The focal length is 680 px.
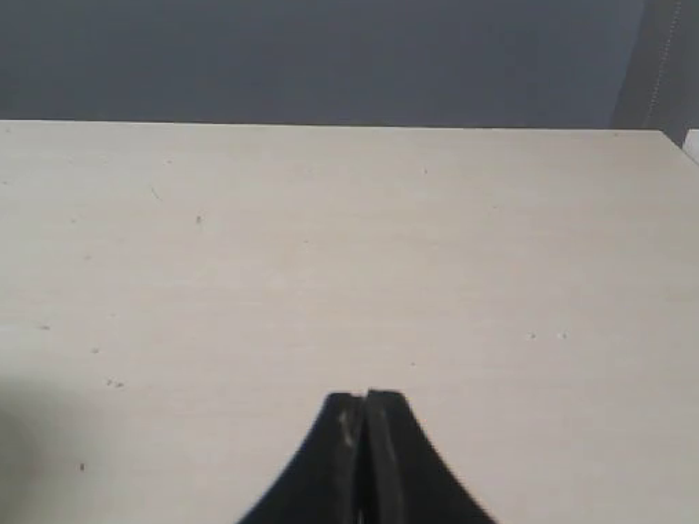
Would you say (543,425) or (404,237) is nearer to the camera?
(543,425)

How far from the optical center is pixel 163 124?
0.650 meters

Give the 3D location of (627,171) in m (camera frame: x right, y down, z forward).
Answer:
(0.248, -0.081, 0.601)

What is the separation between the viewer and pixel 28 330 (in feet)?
1.323

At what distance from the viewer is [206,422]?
13.72 inches

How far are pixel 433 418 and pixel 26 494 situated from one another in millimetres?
194

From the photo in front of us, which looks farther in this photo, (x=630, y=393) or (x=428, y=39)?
(x=428, y=39)

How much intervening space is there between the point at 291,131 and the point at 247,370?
12.81 inches

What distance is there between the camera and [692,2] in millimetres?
860

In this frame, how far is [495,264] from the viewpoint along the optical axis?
1.554ft

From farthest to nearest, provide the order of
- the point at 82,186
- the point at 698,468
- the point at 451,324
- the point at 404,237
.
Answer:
the point at 82,186
the point at 404,237
the point at 451,324
the point at 698,468

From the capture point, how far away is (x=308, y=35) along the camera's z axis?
0.828 m

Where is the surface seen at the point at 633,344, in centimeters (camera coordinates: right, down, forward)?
(17.1, 5.0, 40.7)

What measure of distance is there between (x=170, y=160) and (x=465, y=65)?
44.2 cm

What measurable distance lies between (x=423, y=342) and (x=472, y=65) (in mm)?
564

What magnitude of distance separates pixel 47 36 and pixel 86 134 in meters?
0.258

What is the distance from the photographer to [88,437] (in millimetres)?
339

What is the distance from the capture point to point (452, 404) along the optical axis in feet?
1.189

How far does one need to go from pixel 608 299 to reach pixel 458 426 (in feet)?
0.522

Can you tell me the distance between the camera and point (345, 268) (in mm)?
463

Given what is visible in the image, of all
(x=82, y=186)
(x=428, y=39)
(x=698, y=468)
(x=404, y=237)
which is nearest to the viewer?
(x=698, y=468)

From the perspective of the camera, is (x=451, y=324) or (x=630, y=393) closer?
(x=630, y=393)

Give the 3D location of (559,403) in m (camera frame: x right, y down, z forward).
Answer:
(0.113, 0.076, 0.365)
